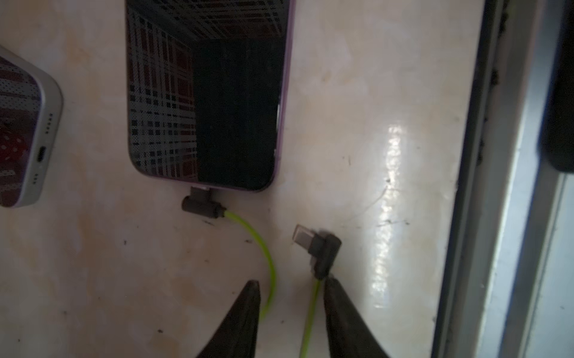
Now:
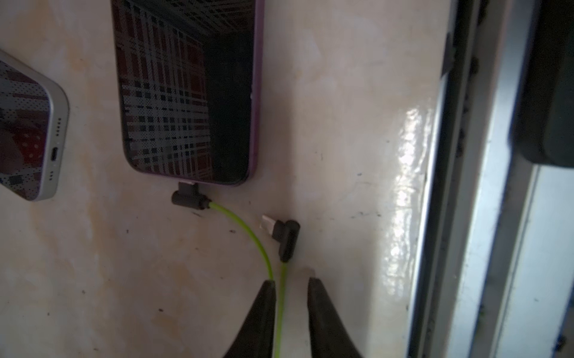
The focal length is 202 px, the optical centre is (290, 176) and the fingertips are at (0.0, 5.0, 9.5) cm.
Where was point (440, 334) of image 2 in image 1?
[465, 345]
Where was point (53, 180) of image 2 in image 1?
[38, 184]
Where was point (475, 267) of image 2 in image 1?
[504, 275]
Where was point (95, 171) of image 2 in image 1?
[89, 175]
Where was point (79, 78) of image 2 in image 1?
[77, 70]
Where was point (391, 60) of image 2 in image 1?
[422, 65]
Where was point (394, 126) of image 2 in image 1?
[425, 133]
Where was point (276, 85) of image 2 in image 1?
[303, 87]
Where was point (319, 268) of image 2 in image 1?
[344, 279]
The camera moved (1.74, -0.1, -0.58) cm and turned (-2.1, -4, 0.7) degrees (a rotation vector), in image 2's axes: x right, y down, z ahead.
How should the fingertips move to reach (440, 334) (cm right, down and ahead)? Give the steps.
Match in image 1: (465, 345)
Lens distortion: small
Without the rotation = (465, 345) rotated by (2.1, 4, -0.7) degrees = (487, 341)
Disparity in x = 487 - 440 = 47 px
Pixels from centre = 487 - 290 = 197 px
Depth = (focal length * move right - pixels from centre * move ahead) / disparity = (202 * 1.74 - 197 * (-0.58)) / 47 = (351.48 - (-114.26)) / 47 = 465.74 / 47 = 9.9 cm
Right of the camera ≈ 7.4 cm
Down from the camera ≈ 7.3 cm
From the fingertips = (right, down, depth) - fingertips = (7.4, 7.3, 9.9) - (0.0, 5.0, 9.5) = (7.4, 2.3, 0.4) cm
Between the fingers? no
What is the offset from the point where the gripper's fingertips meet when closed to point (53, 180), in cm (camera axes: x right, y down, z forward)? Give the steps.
Match in image 1: (38, 184)
Lens distortion: small
Without the rotation = (38, 184) rotated by (2.1, 4, -0.7) degrees = (71, 179)
Disparity in x = 71 - 53 = 18 px
Pixels from centre = 71 - 290 = -219 px
Depth = (focal length * move right - pixels from centre * move ahead) / disparity = (202 * 1.74 - (-219) * (-0.58)) / 18 = (351.48 - 127.02) / 18 = 224.46 / 18 = 12.5 cm
Right of the camera = (x - centre x) * depth / focal length = (53 - 290) * 12.5 / 202 = -14.7 cm
Down from the camera = (y - centre y) * depth / focal length = (180 - 176) * 12.5 / 202 = 0.2 cm
From the fingertips = (right, down, depth) - fingertips = (-14.7, 0.2, 12.5) - (0.0, 5.0, 9.5) = (-14.7, -4.8, 3.0) cm
Between the fingers? no
